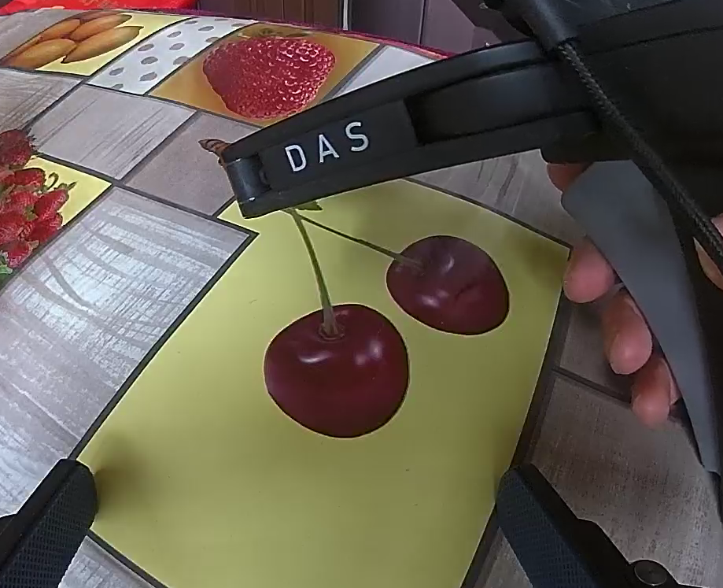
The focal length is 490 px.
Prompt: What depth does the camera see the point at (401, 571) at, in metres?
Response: 0.096 metres

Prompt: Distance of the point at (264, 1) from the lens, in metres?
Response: 0.406 metres

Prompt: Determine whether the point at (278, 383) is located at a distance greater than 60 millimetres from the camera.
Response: Yes

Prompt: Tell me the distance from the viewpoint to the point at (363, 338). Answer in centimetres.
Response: 13.4 centimetres

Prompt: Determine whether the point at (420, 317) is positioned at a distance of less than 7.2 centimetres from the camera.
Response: No

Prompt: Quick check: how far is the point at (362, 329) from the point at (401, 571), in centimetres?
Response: 6.6 centimetres

